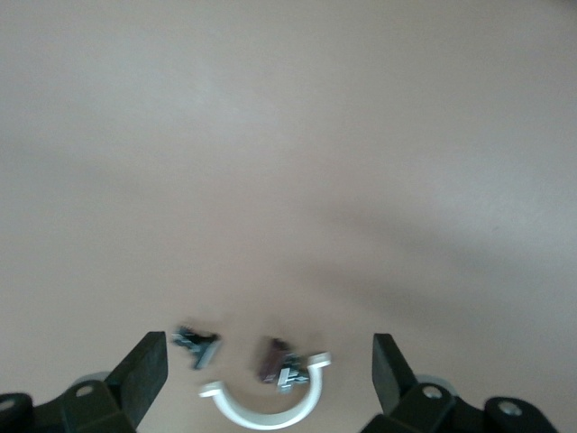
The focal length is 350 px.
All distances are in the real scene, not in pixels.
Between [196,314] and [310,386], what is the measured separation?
20.9cm

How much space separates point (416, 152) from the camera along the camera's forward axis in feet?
1.567

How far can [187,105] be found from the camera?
475 mm

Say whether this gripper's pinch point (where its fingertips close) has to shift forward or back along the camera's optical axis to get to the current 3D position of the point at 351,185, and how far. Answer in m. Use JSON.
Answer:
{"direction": "forward", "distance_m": 0.323}

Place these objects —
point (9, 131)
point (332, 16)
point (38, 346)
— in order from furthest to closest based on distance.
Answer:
point (38, 346), point (9, 131), point (332, 16)

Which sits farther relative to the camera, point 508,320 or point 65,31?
point 508,320

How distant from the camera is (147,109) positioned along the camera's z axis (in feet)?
1.566

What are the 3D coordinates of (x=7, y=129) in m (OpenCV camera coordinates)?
(-0.399, -0.128, 0.487)

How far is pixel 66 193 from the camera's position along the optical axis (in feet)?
1.642

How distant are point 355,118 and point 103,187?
36.9 centimetres

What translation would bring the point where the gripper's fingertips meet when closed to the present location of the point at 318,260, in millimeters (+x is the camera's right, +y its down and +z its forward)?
(50, -5, 343)

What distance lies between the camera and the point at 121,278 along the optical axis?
520 mm

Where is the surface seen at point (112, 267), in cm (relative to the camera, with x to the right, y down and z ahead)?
(-26.7, 7.0, 51.8)

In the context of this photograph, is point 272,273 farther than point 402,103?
Yes

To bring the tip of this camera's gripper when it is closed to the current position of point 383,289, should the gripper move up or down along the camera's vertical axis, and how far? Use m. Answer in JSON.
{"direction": "down", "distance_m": 0.039}

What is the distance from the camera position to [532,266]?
0.501 metres

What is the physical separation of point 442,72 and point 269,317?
0.418 m

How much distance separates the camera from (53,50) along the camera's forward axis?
467 millimetres

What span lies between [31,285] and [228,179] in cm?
34.7

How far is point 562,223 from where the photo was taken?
1.604 ft

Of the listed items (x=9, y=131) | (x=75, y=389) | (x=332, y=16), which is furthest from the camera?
(x=9, y=131)

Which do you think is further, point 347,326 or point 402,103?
point 347,326

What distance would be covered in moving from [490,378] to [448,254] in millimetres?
212

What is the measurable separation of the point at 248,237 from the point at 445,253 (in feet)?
0.935

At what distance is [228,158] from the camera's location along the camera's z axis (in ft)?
1.594

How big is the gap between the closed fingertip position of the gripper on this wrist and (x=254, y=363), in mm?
410

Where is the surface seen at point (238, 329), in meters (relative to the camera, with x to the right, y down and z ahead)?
(-0.080, 0.166, 0.529)
